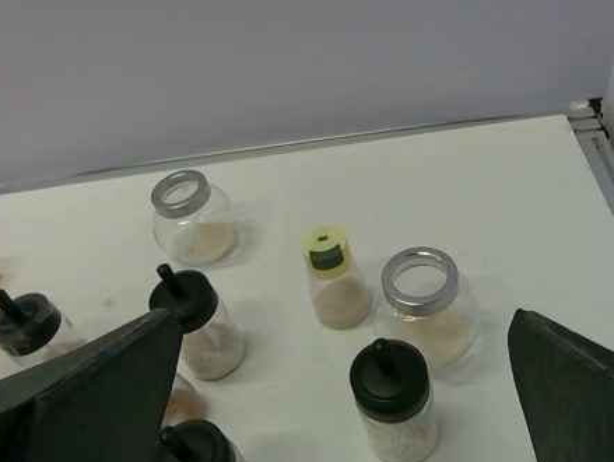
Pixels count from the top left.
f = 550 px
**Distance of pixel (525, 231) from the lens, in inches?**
24.7 in

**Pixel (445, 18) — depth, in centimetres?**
72.1 cm

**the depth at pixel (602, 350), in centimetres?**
10.4 cm

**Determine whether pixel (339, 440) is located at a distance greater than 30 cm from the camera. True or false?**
true

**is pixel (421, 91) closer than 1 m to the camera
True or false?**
true

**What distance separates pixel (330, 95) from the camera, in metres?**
0.818 m

